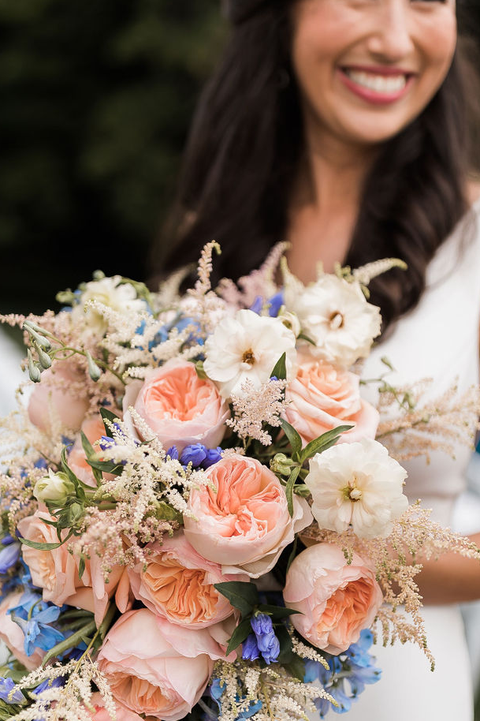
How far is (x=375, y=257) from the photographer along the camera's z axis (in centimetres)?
210

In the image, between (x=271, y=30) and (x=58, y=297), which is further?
(x=271, y=30)

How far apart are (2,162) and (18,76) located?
1.80 meters

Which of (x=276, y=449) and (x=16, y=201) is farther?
(x=16, y=201)

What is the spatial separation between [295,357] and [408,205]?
2.48 feet

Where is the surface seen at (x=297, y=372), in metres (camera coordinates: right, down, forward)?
(0.08, 0.02, 1.42)

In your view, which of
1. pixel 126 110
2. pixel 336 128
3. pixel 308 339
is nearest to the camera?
pixel 308 339

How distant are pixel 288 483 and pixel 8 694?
1.47 feet

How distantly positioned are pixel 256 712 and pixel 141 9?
1503 cm

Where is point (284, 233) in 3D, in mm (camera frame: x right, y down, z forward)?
(98, -278, 2332)

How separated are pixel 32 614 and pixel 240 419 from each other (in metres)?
0.37

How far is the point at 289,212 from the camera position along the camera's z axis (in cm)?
237

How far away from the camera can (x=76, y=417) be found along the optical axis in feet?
4.94

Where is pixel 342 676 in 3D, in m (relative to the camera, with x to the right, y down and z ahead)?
(0.14, 0.43, 1.42)

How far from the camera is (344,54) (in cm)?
200

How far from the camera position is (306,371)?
4.68 ft

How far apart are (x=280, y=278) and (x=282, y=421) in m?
0.94

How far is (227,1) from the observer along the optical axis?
248 cm

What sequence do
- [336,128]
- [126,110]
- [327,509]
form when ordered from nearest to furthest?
[327,509] → [336,128] → [126,110]

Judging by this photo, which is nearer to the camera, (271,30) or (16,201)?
(271,30)

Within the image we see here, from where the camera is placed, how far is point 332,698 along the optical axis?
1319mm

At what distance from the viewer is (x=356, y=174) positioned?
2.27 metres

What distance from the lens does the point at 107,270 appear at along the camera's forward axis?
20.3m
